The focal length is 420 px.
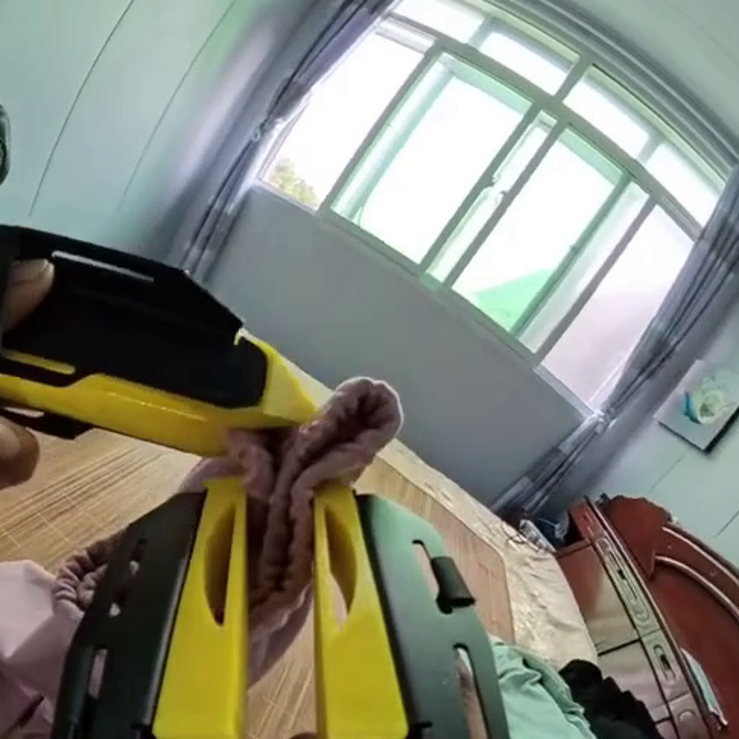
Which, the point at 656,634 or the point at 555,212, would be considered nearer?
the point at 656,634

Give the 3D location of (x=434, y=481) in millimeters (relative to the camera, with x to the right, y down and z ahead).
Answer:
(281, 455, 1743)

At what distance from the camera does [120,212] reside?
202.2 cm

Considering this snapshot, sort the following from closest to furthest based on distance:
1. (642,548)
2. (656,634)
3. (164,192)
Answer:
(656,634) < (642,548) < (164,192)

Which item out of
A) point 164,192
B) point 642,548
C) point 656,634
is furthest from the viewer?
point 164,192

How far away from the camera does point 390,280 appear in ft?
8.51

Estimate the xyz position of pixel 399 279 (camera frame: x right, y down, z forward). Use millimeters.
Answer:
(185, -543, 2591)

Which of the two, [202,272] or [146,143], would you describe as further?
[202,272]

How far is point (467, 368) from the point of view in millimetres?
2587

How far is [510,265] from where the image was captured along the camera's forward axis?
258.9cm

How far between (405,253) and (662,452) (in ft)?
6.11

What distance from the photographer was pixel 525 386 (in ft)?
8.40

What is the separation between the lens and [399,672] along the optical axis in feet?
0.20

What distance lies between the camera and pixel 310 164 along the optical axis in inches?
104.74

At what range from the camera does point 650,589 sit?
136.2 cm

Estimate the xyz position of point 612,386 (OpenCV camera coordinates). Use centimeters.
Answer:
(150.7, 2.9, 248.6)

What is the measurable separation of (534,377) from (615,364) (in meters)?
0.57

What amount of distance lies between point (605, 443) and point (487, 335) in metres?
0.99

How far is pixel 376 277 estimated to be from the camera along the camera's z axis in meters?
2.60

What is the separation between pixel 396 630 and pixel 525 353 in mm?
2672

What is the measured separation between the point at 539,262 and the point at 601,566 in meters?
1.75

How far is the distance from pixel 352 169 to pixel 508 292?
1.20 metres

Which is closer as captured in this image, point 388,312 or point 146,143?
point 146,143
